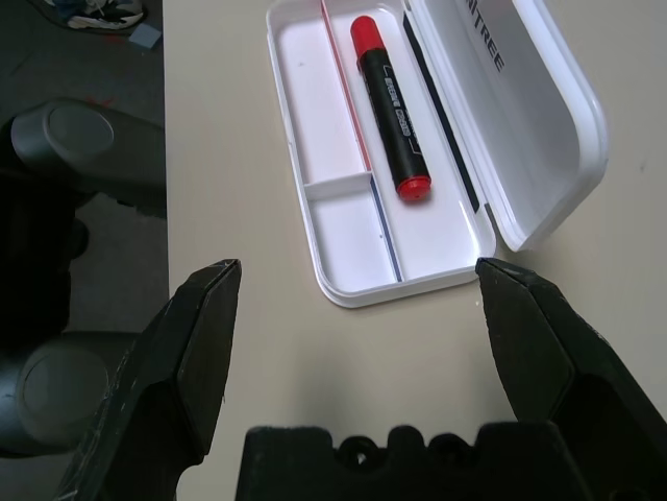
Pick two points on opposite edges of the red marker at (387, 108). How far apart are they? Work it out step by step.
Actual size ≈ 1.8 cm
Edge pixels: (374, 113), (404, 103)
Size in pixels = √((404 - 374)² + (113 - 103)²) = 32 px
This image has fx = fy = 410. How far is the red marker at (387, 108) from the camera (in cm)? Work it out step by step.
Distance from the camera = focal length · actual size / size in pixels = 410 · 1.8 / 32 = 23.1 cm
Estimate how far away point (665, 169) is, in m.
0.210
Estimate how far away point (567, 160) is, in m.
0.123
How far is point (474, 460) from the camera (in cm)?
5.7
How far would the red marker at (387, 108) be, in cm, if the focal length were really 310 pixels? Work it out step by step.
Distance from the camera = focal length · actual size / size in pixels = 310 · 1.8 / 32 = 17.4 cm
